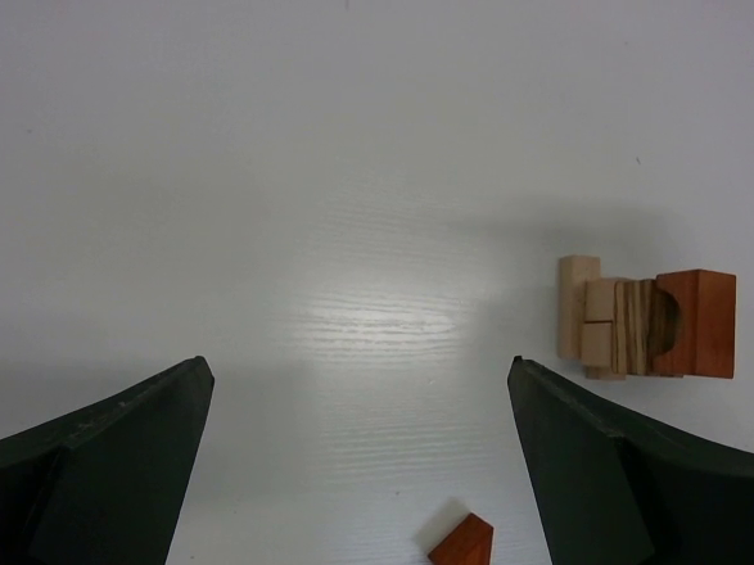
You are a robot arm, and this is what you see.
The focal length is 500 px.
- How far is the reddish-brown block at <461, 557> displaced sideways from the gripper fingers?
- Right 2.2 inches.
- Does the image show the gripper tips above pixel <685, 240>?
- No.
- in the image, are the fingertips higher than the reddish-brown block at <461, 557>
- Yes.
